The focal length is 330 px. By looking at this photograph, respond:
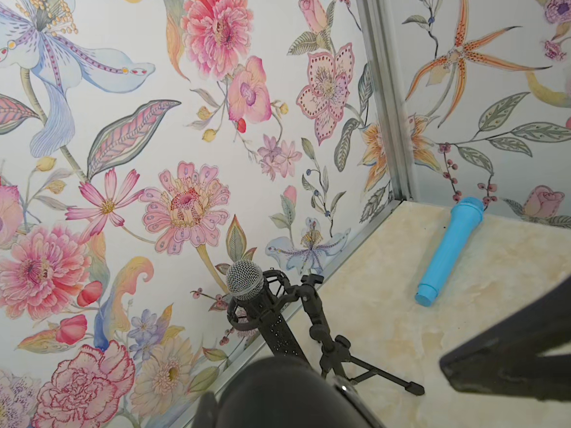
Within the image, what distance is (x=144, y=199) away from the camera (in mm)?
449

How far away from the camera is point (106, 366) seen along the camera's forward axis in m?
0.445

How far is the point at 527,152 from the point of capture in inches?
25.97

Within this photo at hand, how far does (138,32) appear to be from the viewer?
412mm

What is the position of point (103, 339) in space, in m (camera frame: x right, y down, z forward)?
(-0.268, 0.172, 0.435)

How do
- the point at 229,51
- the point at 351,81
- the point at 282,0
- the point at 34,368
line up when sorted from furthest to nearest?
1. the point at 351,81
2. the point at 282,0
3. the point at 229,51
4. the point at 34,368

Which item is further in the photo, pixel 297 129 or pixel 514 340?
pixel 297 129

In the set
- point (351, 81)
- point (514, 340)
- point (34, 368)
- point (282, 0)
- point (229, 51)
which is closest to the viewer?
point (514, 340)

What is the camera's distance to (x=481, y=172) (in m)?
0.733

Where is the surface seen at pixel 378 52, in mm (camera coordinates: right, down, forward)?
(173, -299, 709)

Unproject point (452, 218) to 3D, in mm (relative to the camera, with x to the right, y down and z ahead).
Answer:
(296, 9, 673)

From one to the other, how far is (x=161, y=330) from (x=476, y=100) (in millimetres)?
664

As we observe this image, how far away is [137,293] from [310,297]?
10.27 inches

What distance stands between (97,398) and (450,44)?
798 millimetres

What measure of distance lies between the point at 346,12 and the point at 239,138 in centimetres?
31.9

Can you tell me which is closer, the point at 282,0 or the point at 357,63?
the point at 282,0

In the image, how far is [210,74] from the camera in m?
0.491

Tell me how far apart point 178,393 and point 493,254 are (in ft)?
1.913

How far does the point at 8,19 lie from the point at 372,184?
71.0cm

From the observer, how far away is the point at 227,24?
1.628 feet

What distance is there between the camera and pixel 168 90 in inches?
17.74

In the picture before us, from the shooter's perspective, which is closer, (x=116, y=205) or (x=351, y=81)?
(x=116, y=205)

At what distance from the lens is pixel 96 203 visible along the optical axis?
0.405 m
